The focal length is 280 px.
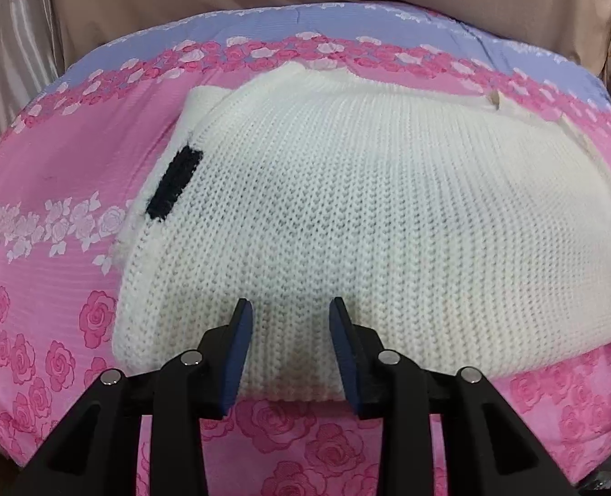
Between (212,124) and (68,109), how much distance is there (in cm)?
35.0

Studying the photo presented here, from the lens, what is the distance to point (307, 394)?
116 millimetres

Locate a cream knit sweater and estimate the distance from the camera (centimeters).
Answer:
[359,228], 13.5 centimeters

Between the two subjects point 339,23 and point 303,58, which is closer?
point 303,58

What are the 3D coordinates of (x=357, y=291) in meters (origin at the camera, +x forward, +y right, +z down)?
(0.124, 0.024, 0.020)

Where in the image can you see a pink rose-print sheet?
[41, 174]

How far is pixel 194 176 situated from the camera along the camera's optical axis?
0.143 metres

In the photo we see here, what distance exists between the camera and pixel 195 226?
13.2 cm

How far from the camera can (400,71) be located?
0.273 meters

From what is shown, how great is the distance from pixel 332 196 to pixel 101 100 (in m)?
0.370

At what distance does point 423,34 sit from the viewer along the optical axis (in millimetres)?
341

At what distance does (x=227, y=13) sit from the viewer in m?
0.360

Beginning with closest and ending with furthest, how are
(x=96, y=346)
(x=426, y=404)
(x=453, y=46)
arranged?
1. (x=426, y=404)
2. (x=96, y=346)
3. (x=453, y=46)

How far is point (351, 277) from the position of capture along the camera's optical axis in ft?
0.414

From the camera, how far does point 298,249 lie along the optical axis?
0.132 m

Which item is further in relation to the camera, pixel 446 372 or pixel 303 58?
pixel 303 58

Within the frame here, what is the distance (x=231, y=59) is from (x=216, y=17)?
0.194 meters

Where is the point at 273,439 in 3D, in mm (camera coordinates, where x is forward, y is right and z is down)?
(113, -14, 94)

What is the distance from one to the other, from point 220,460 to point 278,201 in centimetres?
13.8
